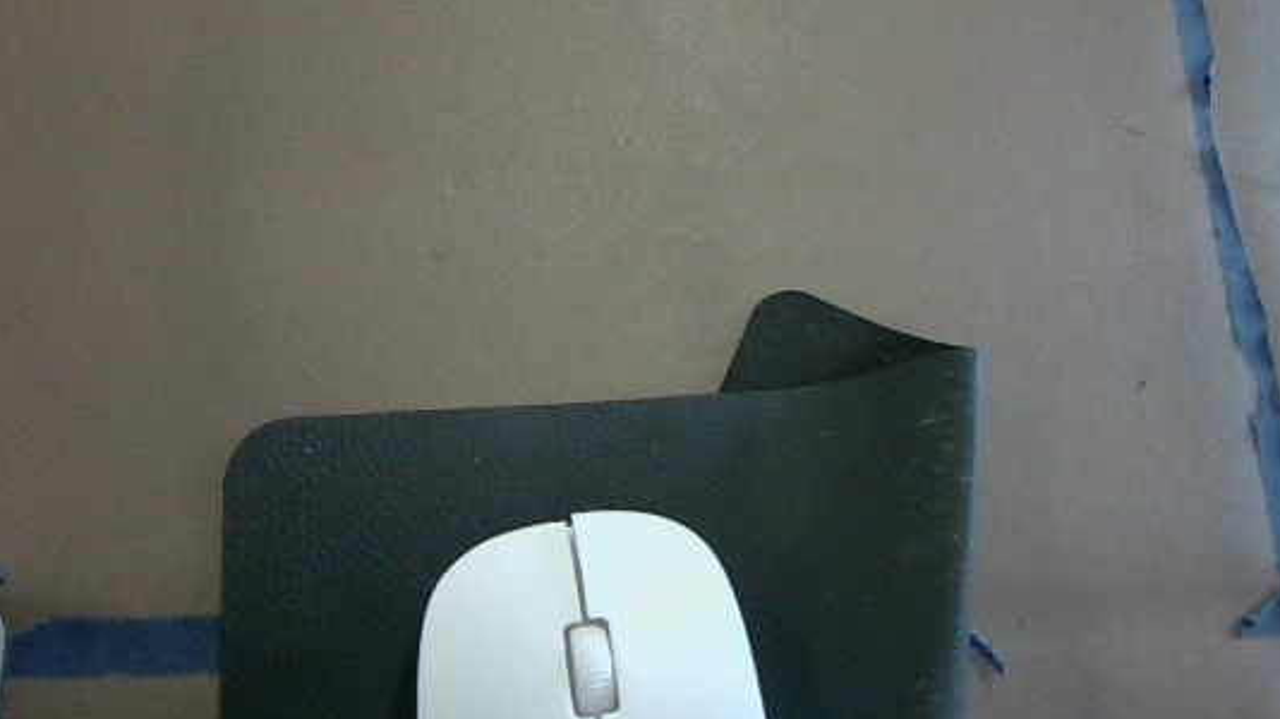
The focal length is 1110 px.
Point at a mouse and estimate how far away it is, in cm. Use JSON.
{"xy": [588, 693], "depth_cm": 18.5}
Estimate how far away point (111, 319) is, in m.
0.211
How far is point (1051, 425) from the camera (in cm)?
25.4
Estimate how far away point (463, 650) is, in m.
0.186
